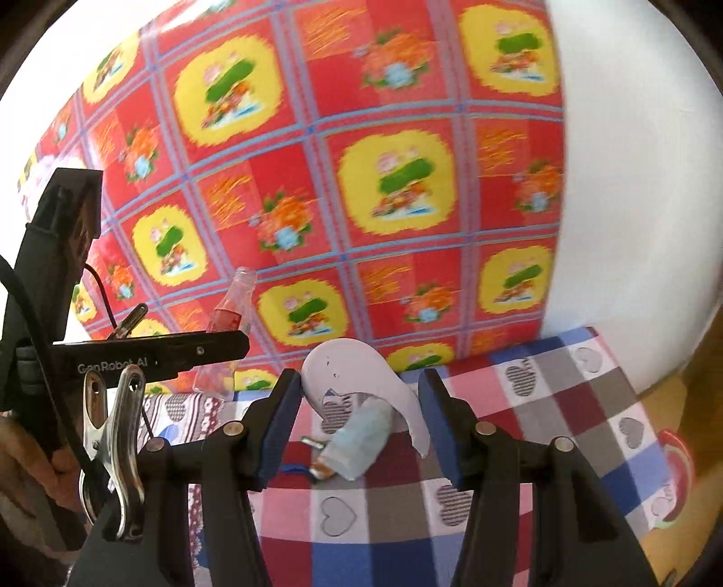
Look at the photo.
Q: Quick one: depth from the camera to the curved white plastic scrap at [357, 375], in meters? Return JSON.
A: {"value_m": 0.13}
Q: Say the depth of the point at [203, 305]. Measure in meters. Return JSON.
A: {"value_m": 0.36}
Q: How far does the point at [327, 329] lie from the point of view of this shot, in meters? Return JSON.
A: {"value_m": 0.39}
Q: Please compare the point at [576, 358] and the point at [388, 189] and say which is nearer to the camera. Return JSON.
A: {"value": "point at [388, 189]"}
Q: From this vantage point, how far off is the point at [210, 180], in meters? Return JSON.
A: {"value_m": 0.25}
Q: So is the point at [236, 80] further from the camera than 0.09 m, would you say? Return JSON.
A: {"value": true}
